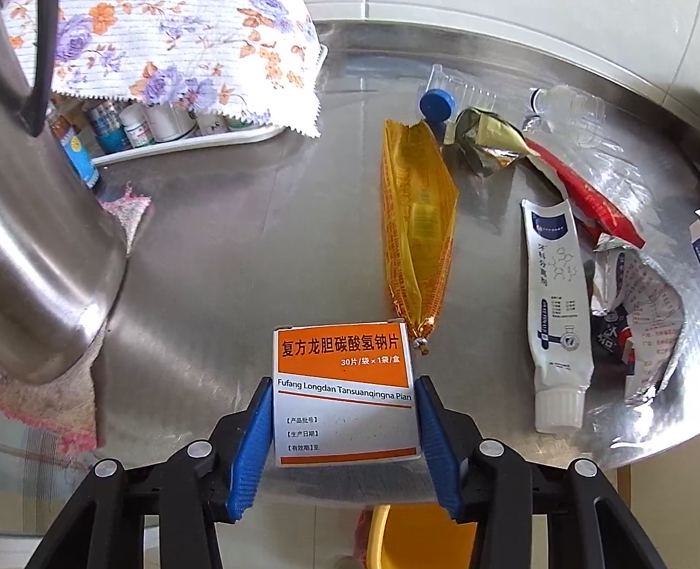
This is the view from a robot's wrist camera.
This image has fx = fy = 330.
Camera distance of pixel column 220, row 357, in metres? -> 0.163 m
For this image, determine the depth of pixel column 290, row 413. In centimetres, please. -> 10.4 cm
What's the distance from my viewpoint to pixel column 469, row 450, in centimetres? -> 7.4 cm
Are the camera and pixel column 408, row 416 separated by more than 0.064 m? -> Yes
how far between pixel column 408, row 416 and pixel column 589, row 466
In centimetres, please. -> 6.1 cm
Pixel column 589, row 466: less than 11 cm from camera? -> Yes
